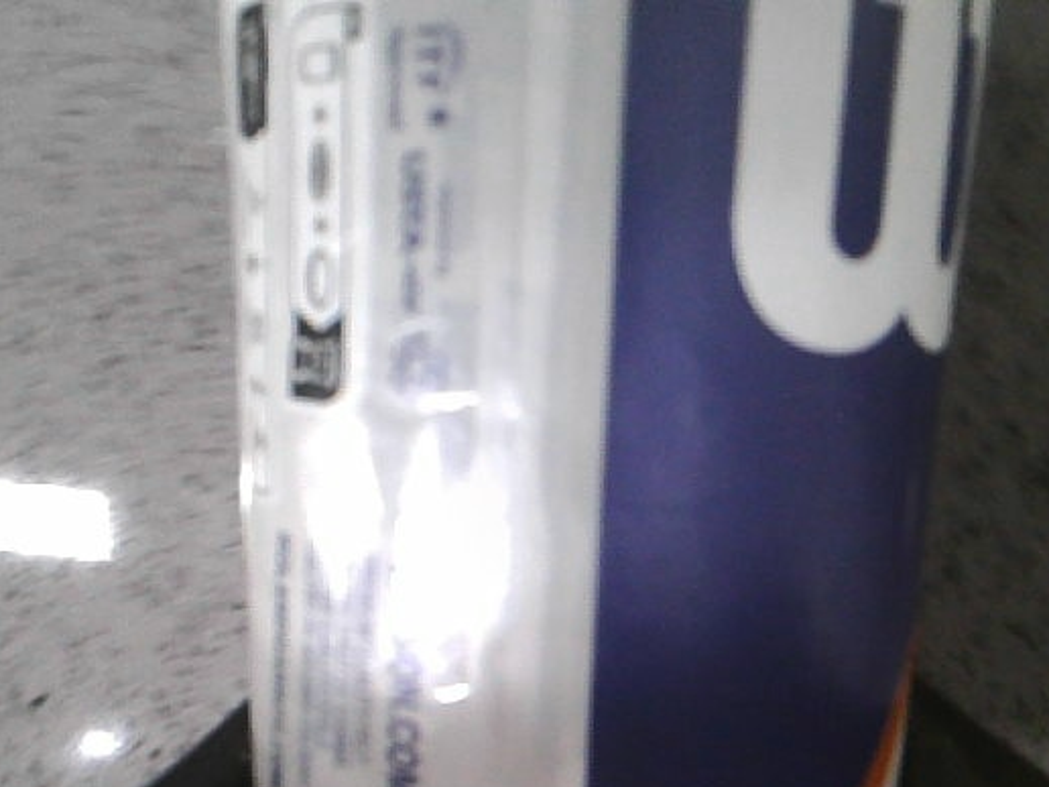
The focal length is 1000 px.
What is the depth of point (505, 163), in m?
0.071
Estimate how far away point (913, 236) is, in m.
0.082
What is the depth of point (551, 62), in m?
0.069
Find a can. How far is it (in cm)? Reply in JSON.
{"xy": [588, 511], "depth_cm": 7.6}
